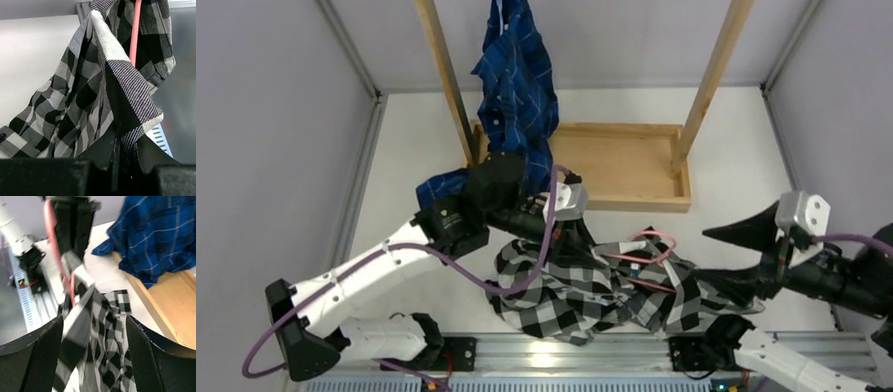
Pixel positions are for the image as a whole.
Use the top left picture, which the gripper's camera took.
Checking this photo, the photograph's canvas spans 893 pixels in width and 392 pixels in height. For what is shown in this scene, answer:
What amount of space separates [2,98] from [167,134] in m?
0.401

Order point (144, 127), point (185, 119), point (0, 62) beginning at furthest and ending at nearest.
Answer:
point (0, 62)
point (185, 119)
point (144, 127)

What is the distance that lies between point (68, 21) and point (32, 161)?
2.199ft

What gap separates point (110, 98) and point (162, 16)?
99 mm

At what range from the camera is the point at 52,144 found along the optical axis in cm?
43.6

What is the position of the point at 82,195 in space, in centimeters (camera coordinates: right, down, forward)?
(-0.2, 1.6, 3.3)

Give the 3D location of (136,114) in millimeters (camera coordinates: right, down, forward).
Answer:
(19, 8, 96)

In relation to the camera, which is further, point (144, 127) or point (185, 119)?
point (185, 119)

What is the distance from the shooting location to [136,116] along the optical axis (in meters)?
0.096

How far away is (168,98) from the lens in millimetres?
524

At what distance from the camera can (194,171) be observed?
3.1 cm

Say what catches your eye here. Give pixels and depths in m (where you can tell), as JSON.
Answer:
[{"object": "shirt", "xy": [111, 76], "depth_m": 0.109}, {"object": "hanger", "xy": [135, 24]}]

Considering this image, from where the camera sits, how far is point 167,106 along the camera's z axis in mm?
511

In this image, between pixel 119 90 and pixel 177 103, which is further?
pixel 177 103

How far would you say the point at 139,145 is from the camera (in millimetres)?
92

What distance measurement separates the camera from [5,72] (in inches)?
21.59

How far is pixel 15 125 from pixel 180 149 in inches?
14.77

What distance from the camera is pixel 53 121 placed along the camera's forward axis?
442 millimetres
